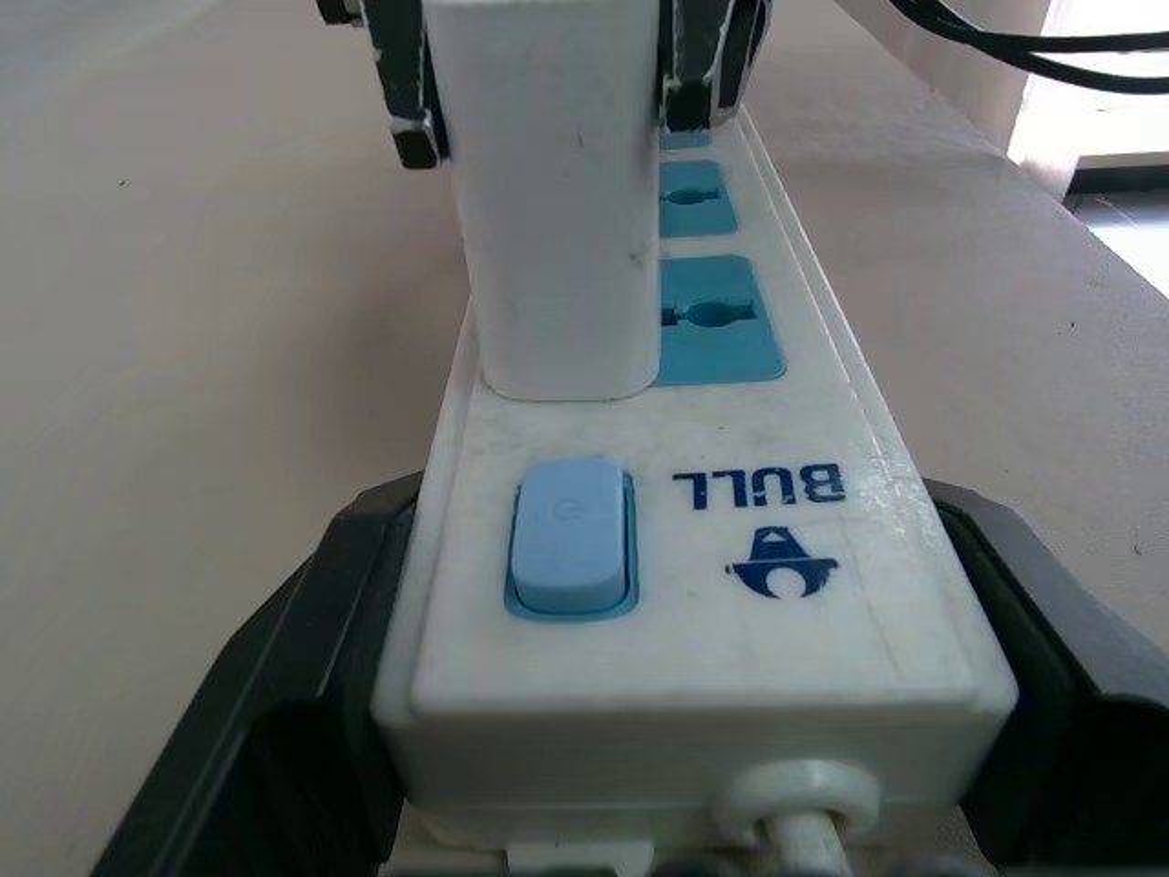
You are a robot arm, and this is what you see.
<question>With the gripper opened to 0.03 m, will the pale blue switch fit between the fingers? Answer yes or no.</question>
<answer>yes</answer>
